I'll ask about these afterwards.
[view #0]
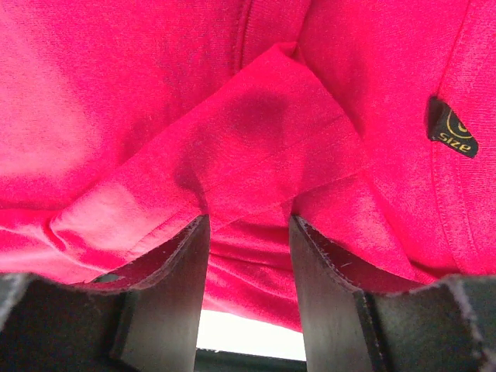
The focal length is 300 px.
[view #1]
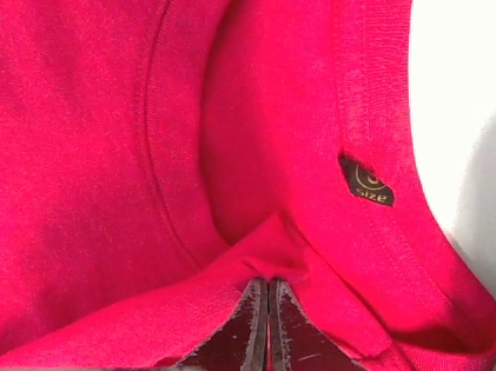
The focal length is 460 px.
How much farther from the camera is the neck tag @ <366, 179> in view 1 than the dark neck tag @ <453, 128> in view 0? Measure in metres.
0.061
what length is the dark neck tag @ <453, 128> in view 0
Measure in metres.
0.021
